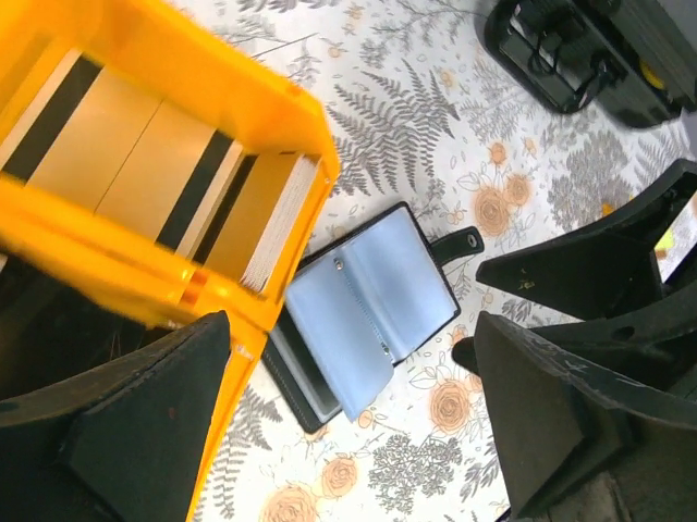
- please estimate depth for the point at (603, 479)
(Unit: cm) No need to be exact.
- roughly 7 centimetres
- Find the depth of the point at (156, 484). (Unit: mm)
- roughly 95 millimetres
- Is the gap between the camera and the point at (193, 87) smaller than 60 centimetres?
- yes
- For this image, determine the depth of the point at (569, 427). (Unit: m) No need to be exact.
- roughly 0.08 metres
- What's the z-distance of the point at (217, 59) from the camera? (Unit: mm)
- roughly 238 millimetres
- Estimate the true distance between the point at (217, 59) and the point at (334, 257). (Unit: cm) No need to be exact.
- roughly 15 centimetres
